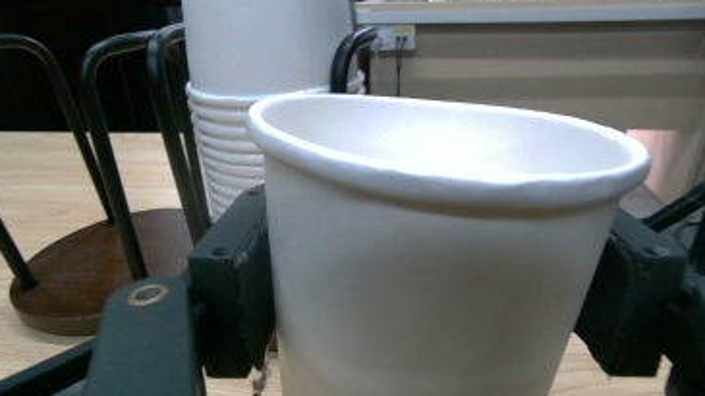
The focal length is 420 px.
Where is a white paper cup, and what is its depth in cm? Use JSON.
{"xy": [443, 201], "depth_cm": 5.1}
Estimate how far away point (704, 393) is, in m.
0.063
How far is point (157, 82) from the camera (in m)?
0.154
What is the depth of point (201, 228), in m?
0.184
